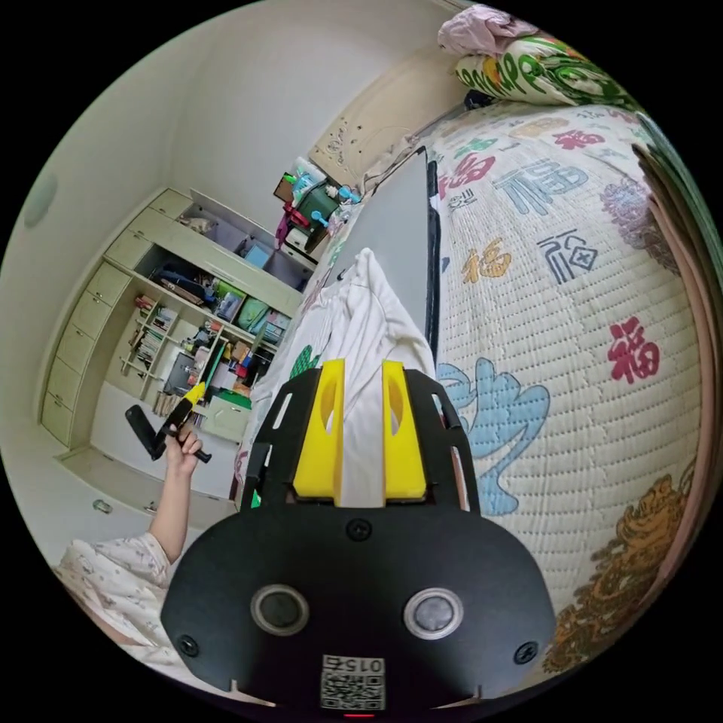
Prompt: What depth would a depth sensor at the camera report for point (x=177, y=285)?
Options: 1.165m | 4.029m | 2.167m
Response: 2.167m

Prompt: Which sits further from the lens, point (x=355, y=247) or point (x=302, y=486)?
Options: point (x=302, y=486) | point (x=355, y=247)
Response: point (x=355, y=247)

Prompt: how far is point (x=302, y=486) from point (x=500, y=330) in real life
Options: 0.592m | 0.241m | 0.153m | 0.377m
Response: 0.241m

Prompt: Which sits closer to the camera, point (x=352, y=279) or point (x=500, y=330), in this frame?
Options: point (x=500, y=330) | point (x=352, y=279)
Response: point (x=500, y=330)

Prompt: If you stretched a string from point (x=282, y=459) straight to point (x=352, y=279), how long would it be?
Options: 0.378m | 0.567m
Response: 0.567m

